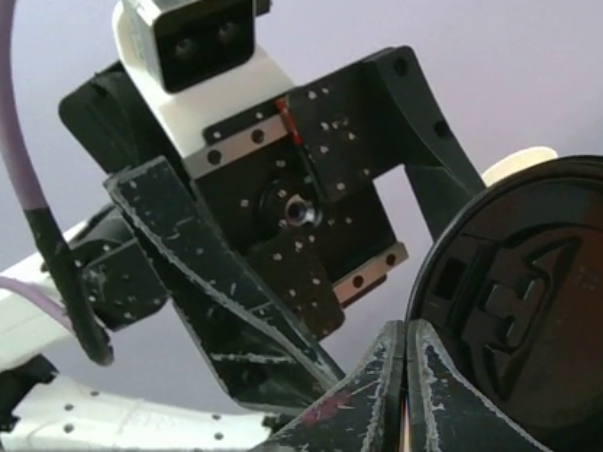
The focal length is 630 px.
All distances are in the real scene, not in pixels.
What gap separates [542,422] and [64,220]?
0.637m

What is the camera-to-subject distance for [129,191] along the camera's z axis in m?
0.232

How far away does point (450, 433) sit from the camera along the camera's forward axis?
80mm

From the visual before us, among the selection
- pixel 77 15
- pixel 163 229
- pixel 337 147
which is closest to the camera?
pixel 163 229

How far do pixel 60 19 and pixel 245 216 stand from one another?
49.6cm

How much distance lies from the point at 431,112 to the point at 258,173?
7.8cm

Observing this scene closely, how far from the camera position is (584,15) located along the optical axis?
31.59 inches

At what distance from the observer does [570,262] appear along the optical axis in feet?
0.507

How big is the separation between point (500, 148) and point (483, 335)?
0.713 m

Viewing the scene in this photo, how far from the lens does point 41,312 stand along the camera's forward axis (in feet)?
1.424

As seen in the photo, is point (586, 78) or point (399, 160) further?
point (586, 78)

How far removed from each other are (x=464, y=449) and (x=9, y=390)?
0.509 meters

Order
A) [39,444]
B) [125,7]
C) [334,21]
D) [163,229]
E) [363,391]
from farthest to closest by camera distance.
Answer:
[334,21]
[39,444]
[125,7]
[163,229]
[363,391]

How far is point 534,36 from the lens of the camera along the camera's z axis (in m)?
0.794

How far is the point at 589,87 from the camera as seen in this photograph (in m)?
0.827

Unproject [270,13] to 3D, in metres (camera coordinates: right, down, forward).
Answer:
(-0.031, -0.236, 0.723)

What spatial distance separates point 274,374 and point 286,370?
1.4 cm

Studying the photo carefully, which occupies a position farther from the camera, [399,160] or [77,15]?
[77,15]

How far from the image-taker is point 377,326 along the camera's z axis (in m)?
0.832

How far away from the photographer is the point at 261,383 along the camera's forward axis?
0.819 feet

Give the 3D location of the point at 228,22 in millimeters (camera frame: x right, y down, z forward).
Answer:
(-26, -76, 247)

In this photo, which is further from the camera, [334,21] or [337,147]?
[334,21]

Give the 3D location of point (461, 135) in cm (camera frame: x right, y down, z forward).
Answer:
(21.1, -11.9, 80.5)
